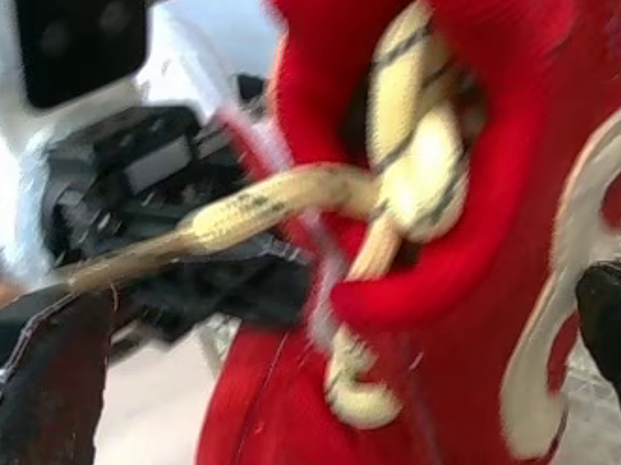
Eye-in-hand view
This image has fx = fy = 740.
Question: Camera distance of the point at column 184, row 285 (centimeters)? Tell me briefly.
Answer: That's 16 centimetres.

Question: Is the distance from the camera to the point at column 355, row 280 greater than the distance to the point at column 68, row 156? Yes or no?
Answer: No

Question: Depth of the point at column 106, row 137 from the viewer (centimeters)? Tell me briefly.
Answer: Depth: 19 centimetres.

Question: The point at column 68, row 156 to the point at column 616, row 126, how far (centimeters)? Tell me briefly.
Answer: Close to 14 centimetres.

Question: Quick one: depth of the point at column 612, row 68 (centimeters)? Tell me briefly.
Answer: Around 9 centimetres.

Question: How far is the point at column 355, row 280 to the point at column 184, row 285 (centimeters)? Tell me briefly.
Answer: 8 centimetres or so.

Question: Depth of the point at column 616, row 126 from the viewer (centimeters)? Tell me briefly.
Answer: It's about 9 centimetres away.

